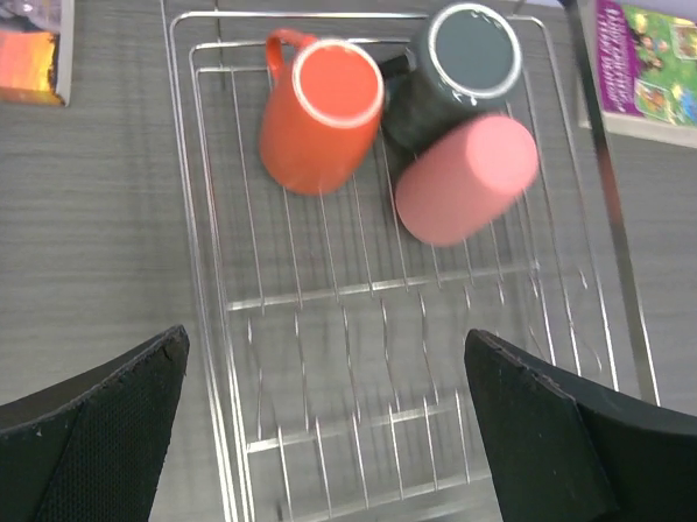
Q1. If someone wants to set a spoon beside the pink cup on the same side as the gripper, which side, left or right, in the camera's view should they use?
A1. left

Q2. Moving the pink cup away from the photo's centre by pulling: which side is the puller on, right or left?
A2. right

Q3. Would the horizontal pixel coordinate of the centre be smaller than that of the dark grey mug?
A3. yes

